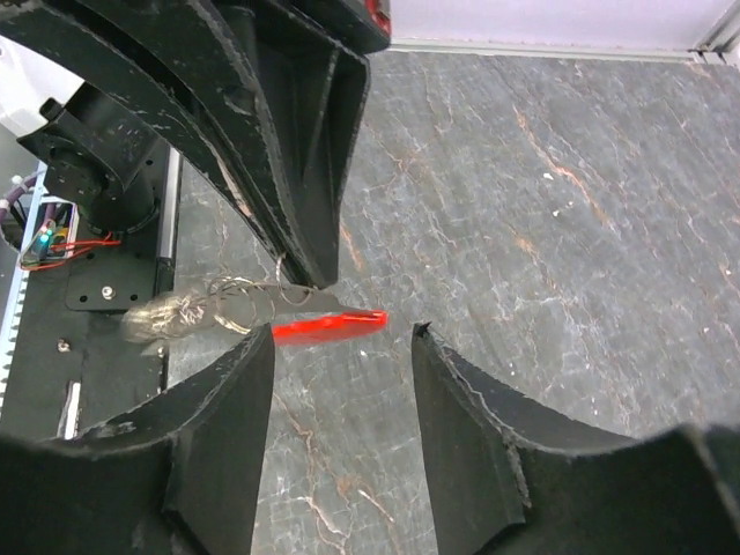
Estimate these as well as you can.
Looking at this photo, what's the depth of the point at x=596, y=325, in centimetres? 47.2cm.
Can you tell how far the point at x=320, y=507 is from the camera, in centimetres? 36.8cm.
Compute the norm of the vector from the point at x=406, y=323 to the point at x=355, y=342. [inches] 2.0in.
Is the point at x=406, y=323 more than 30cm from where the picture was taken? Yes.
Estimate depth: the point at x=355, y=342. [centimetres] 42.7cm.
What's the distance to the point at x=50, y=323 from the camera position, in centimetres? 38.8cm.
